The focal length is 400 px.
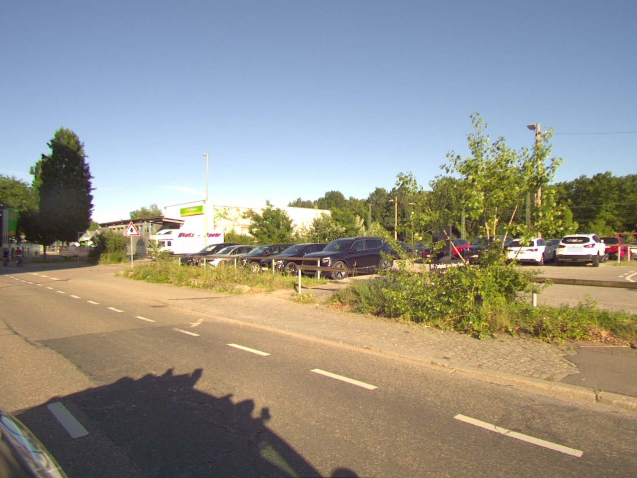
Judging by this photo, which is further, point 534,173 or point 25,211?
point 25,211

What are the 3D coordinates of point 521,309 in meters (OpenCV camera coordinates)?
(3.77, 1.28, 7.20)

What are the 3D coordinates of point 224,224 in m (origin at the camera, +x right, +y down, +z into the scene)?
(-13.72, -2.12, 59.21)

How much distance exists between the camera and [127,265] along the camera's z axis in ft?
139

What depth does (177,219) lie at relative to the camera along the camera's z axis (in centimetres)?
6444

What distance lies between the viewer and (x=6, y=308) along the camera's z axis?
487 inches

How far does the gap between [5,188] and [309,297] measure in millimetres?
69345

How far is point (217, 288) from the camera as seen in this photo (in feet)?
45.4

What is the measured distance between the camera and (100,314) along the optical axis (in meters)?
11.0

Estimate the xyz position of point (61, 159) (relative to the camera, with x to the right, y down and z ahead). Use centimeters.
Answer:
(-2854, -854, 4548)

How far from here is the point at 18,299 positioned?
15258 mm

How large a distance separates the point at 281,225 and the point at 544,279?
30520mm

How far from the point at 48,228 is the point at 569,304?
50.5 metres

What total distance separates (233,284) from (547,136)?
34.0 feet

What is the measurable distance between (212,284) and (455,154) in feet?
33.0

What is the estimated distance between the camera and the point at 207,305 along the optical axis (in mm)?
12080

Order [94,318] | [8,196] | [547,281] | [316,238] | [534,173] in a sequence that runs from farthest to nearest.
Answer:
[8,196]
[316,238]
[94,318]
[534,173]
[547,281]

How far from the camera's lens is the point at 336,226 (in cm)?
4282

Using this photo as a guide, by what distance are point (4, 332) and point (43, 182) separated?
147 feet

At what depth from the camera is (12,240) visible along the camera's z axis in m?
56.9

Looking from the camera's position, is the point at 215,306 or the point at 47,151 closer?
the point at 215,306

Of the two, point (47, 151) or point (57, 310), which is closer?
point (57, 310)

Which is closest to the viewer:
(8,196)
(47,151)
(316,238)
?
(316,238)
